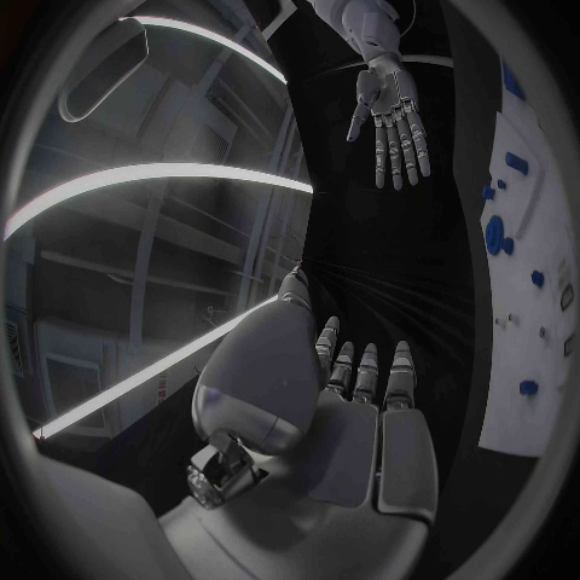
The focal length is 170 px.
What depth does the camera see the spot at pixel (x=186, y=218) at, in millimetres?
In camera coordinates, the spot at pixel (x=186, y=218) has a depth of 1751 mm.
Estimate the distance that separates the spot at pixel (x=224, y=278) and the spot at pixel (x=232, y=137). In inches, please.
Taking depth into account, the spot at pixel (x=224, y=278) and the spot at pixel (x=232, y=137) are 71.4 in apart.
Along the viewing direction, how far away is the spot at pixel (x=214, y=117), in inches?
The range from the camera to the spot at pixel (x=214, y=117) is 69.1 in.
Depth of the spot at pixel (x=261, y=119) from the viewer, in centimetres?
The range from the camera to the spot at pixel (x=261, y=119) is 242.5 cm.
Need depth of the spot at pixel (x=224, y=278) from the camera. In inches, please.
The camera sees the spot at pixel (x=224, y=278) at a depth of 88.5 in.
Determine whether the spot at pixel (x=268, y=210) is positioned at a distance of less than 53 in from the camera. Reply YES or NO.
NO
